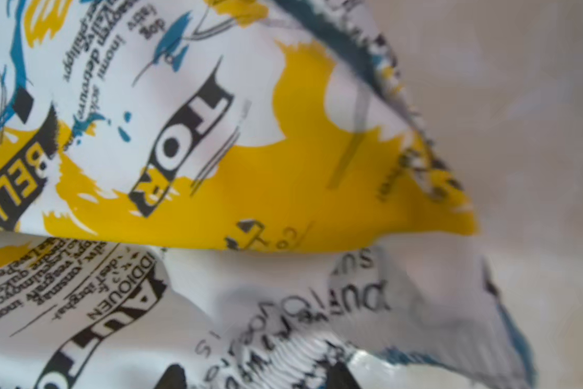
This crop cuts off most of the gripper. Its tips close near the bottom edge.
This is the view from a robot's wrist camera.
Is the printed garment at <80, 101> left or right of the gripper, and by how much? I'd say 5.0 centimetres to the left.
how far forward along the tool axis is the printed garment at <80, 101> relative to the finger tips Looks like 4.3 centimetres.
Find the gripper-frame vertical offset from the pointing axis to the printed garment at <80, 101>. It's 6.0 centimetres up in the gripper's frame.
